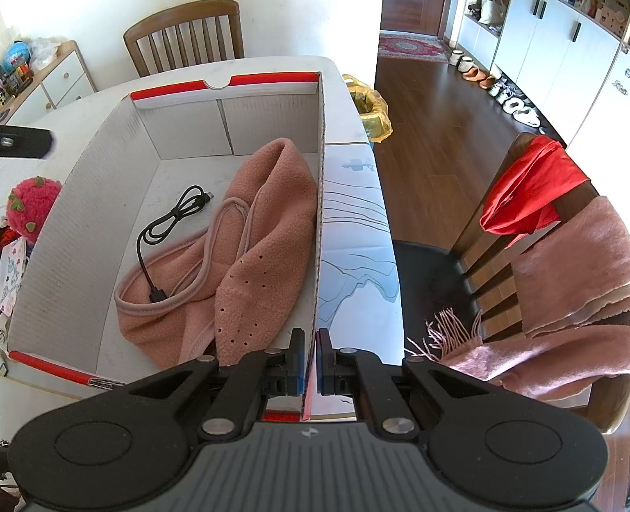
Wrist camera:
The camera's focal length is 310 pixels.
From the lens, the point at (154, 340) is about 20.8 centimeters away.
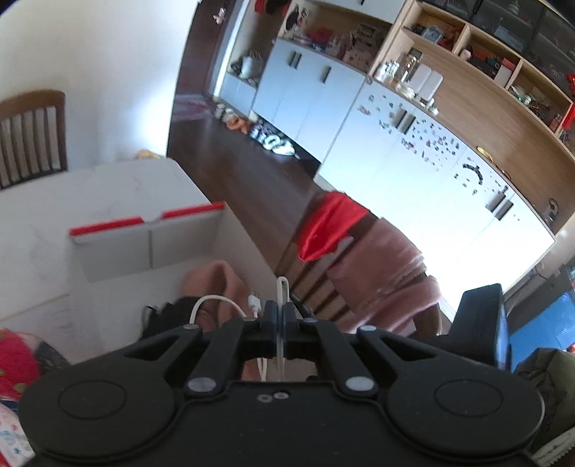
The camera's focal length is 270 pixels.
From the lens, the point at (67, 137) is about 81.1 centimeters away.
